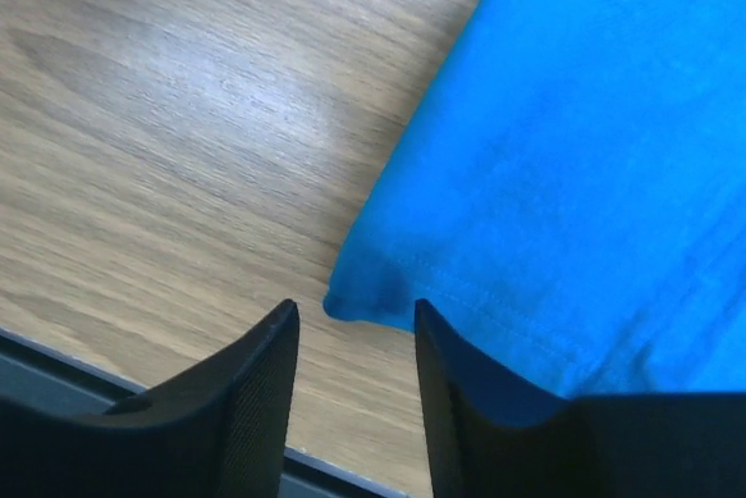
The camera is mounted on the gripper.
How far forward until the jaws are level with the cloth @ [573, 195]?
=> 2.4 centimeters
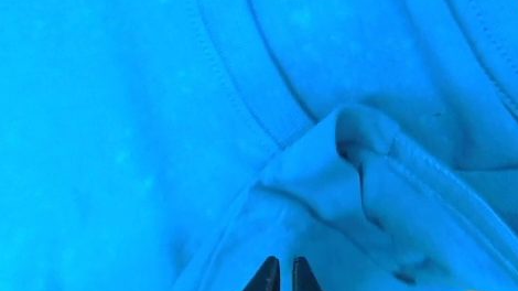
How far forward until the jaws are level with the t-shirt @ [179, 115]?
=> 5.1 centimeters
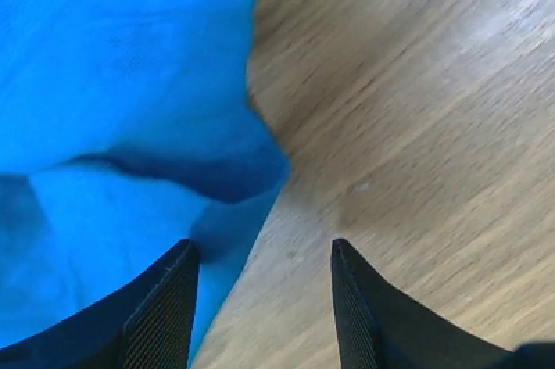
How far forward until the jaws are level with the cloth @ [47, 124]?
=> 2.7 centimeters
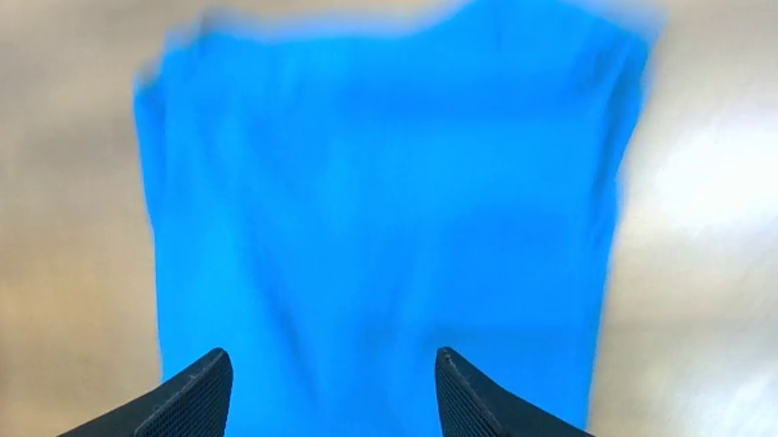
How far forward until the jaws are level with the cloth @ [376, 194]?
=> 10.9 centimeters
